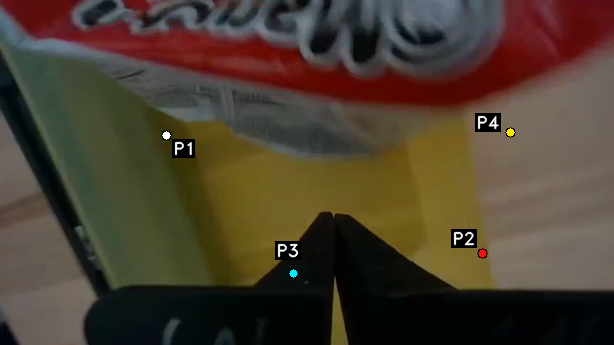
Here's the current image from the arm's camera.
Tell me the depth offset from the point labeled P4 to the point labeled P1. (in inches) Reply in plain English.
About 1.1in further away.

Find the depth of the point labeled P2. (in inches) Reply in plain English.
About 6.0in from the camera.

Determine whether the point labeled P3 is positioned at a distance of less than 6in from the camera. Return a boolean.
true

